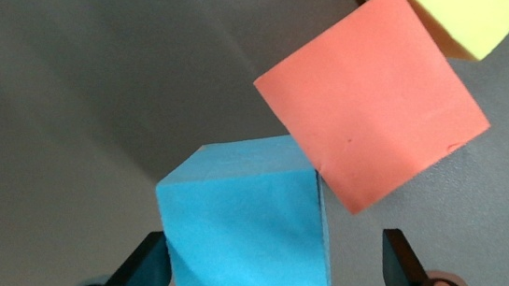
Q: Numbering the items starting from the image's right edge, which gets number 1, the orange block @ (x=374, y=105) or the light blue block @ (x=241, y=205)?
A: The orange block.
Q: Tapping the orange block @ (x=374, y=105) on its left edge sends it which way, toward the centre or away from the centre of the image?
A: Away from the centre.
